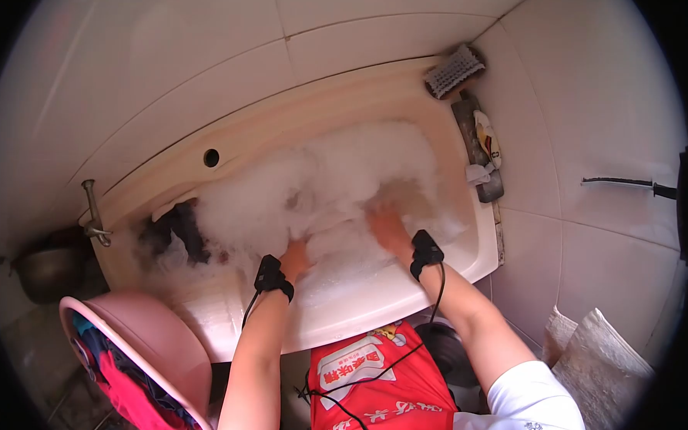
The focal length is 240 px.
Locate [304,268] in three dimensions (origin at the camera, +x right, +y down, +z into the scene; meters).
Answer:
(-0.091, 0.126, 0.537)

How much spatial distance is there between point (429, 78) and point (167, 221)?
2.130 ft

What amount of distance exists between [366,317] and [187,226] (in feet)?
1.478

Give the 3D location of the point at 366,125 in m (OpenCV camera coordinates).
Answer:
(0.049, -0.189, 0.478)

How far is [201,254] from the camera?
1.549ft

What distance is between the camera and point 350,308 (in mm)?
487

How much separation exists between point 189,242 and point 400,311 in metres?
0.505

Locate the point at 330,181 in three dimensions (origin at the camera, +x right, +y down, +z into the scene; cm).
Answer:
(-2.8, -6.9, 49.3)

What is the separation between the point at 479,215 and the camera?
0.438 meters

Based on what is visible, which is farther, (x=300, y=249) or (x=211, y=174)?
(x=300, y=249)

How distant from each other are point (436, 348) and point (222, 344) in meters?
0.928

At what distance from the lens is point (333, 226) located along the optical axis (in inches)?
20.73

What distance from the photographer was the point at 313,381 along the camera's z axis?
50.4 centimetres

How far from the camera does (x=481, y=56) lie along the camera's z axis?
0.910 feet

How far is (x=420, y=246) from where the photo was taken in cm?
42.1

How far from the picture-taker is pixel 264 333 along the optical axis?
0.319 metres

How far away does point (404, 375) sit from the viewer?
0.438 meters

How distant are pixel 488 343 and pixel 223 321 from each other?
0.526 m

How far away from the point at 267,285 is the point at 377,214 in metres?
0.277

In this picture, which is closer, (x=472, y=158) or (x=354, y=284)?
(x=472, y=158)

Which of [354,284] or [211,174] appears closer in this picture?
[211,174]
